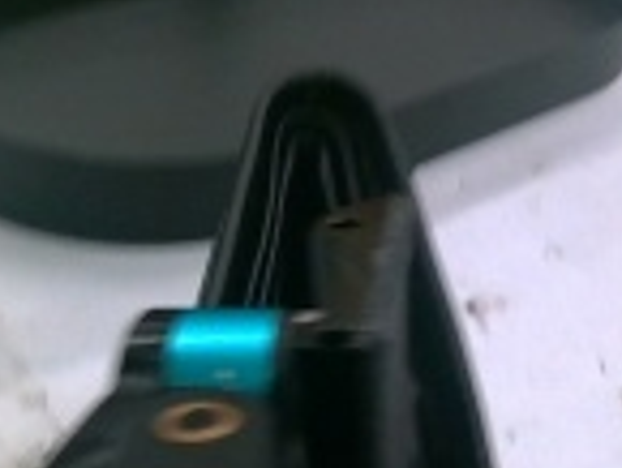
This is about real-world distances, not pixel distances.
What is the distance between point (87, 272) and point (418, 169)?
110 millimetres

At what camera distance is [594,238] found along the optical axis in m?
0.29

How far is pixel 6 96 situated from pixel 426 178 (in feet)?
0.44

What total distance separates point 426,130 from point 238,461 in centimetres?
23.6

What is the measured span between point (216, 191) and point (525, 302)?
0.09 m

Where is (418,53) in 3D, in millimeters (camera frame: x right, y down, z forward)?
(43, -70, 364)

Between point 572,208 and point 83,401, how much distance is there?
16.3 centimetres

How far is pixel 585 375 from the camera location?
0.797 ft

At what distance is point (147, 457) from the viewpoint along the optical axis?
7.0 centimetres

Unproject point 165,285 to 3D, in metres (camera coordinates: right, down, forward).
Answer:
(-0.038, 0.014, 0.255)

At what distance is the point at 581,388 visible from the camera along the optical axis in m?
0.24

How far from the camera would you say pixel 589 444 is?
226mm

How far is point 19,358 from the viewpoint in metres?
0.23

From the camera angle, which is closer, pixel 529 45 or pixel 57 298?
pixel 57 298

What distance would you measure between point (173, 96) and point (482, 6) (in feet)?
0.50

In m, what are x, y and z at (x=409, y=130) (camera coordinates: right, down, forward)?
(0.031, -0.032, 0.290)

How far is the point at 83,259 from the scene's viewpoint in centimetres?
26.0

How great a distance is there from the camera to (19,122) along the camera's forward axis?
30.2cm

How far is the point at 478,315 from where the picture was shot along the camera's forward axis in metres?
0.26
